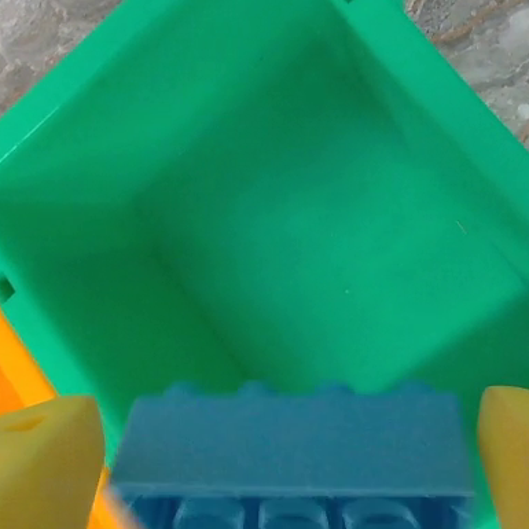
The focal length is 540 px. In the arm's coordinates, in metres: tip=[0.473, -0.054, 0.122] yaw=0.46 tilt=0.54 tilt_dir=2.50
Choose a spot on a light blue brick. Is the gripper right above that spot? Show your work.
Light blue brick: at (294, 443)
Where the gripper would land: (289, 418)
Error right in the picture ≈ 0.002 m
Error up in the picture ≈ -0.002 m
Picture right, in the arm's axes = (cos(yaw), sin(yaw)) = (cos(0.46), sin(0.46)) = (0.896, 0.444)
Picture up, in the arm's axes = (-sin(yaw), cos(yaw)) = (-0.444, 0.896)
Move = error right · picture right + error up · picture up = 0.002 · (0.896, 0.444) + (-0.002) · (-0.444, 0.896) = (0.003, -0.001) m
Goal = tip + move = (0.473, -0.054) + (0.003, -0.001) = (0.476, -0.055) m
Length of the move = √(0.003² + (-0.001)²) = 0.003 m
Lined up (within 0.02 m)? 0.003 < 0.02, so yes
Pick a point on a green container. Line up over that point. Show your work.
Green container: at (297, 201)
Where the gripper would land: (289, 418)
Error right in the picture ≈ -0.022 m
Error up in the picture ≈ 0.043 m
Picture right, in the arm's axes = (cos(yaw), sin(yaw)) = (cos(0.46), sin(0.46)) = (0.896, 0.444)
Picture up, in the arm's axes = (-sin(yaw), cos(yaw)) = (-0.444, 0.896)
Move = error right · picture right + error up · picture up = -0.022 · (0.896, 0.444) + 0.043 · (-0.444, 0.896) = (-0.039, 0.029) m
Goal = tip + move = (0.473, -0.054) + (-0.039, 0.029) = (0.434, -0.025) m
Length of the move = √((-0.039)² + 0.029²) = 0.049 m
Lined up already (within 0.02 m)? 0.049 ≥ 0.02, so no
